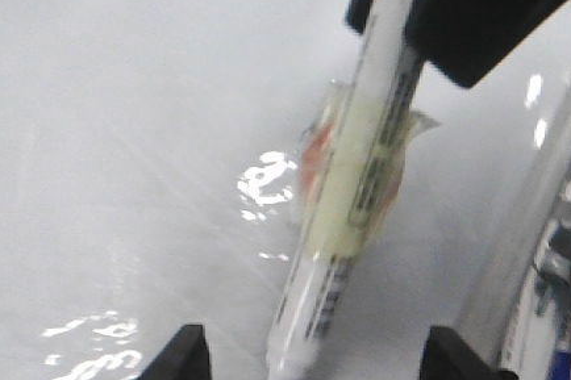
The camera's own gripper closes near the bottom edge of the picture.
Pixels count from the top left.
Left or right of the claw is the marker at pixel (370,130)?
Right
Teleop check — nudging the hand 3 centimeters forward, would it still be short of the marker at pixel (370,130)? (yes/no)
Yes
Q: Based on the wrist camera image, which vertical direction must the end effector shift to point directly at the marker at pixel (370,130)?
Up
